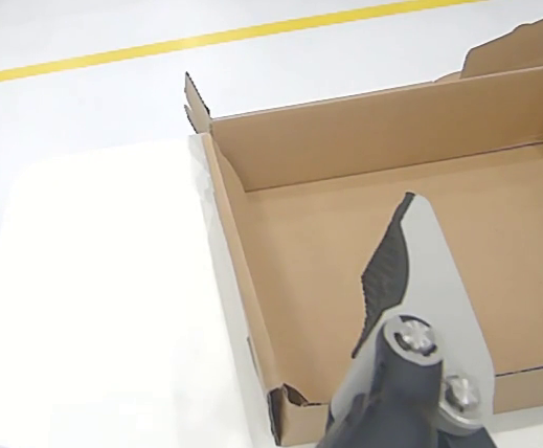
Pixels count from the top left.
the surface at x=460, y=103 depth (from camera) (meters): 0.44
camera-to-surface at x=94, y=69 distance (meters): 1.86
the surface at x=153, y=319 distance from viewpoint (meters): 0.35
